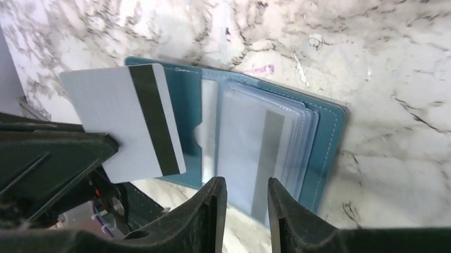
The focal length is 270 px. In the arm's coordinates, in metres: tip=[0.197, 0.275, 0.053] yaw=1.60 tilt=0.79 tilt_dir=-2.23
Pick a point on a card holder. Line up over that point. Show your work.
Card holder: pixel (187, 76)
Where the gripper would land: (273, 165)
Error right in the image ≈ -0.065 m
Error up in the image ≈ 0.051 m
Image right, in the arm's axes = (cos(yaw), sin(yaw)) = (cos(1.60), sin(1.60)) = (-0.029, 1.000)
Image up, in the arm's axes = (-sin(yaw), cos(yaw)) = (-1.000, -0.029)
Move = error right · image right + error up · image up = -0.065 · (-0.029, 1.000) + 0.051 · (-1.000, -0.029) = (-0.049, -0.066) m
Goal = tip + move = (0.197, 0.275) + (-0.049, -0.066) = (0.148, 0.209) m
Length of the move = √((-0.049)² + (-0.066)²) = 0.082 m
Lined up to begin with (within 0.02 m)? 0.082 ≥ 0.02, so no
